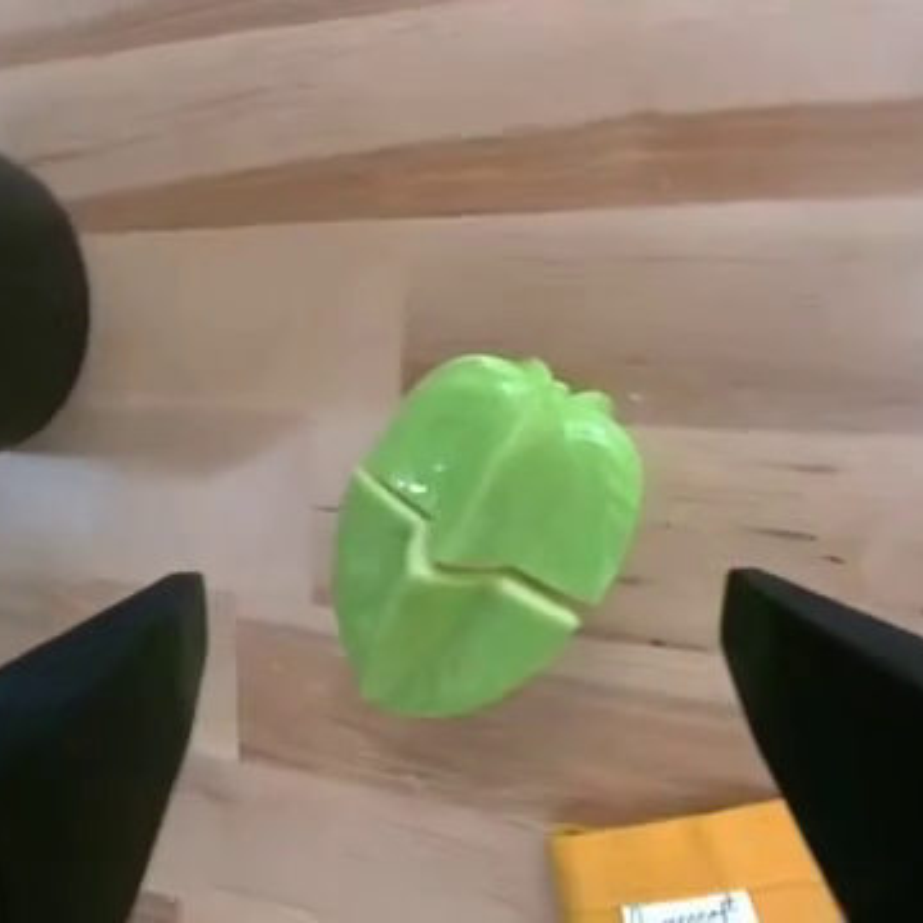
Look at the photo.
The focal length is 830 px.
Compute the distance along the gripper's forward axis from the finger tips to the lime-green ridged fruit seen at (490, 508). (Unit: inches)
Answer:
About 1.5 in along the axis.
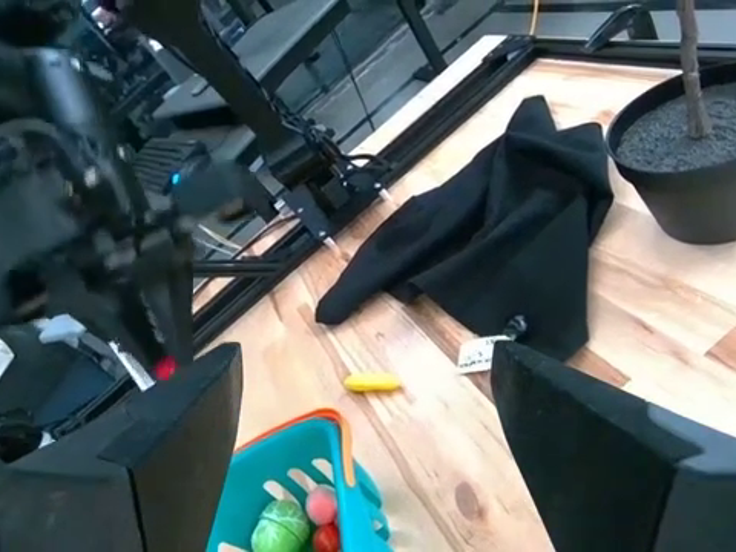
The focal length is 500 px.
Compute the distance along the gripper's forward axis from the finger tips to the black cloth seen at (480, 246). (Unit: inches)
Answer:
About 15.1 in along the axis.
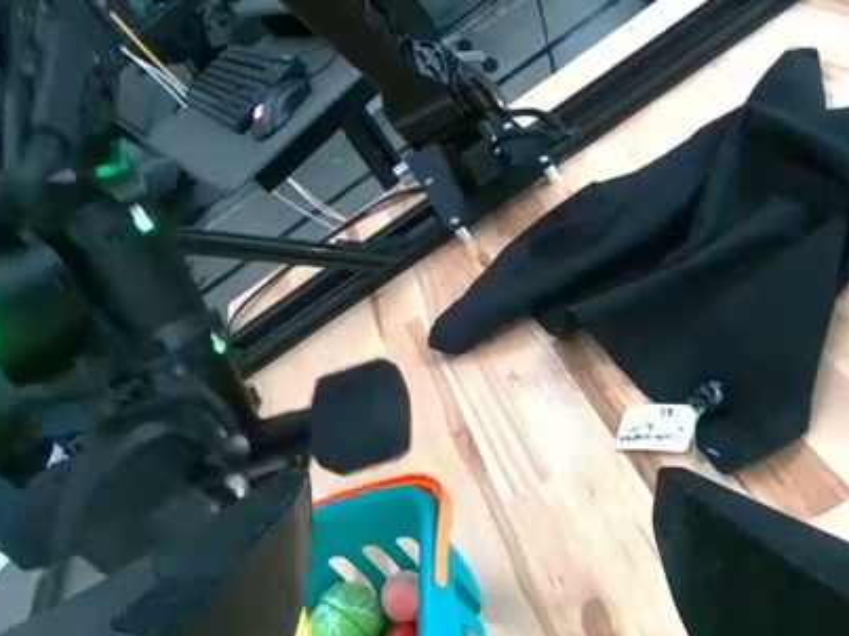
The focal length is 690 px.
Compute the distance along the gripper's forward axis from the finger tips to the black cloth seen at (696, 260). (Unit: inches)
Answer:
About 14.7 in along the axis.
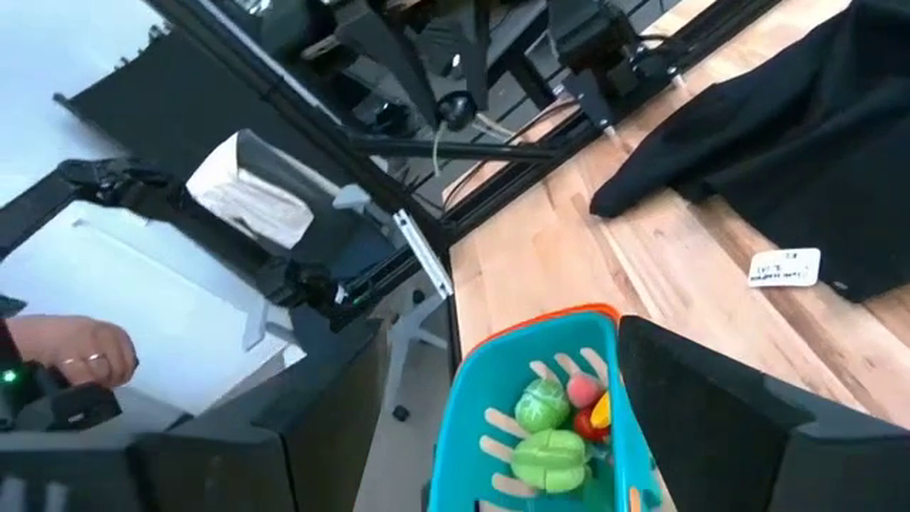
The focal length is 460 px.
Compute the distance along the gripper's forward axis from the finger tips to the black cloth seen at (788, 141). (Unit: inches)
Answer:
About 12.9 in along the axis.
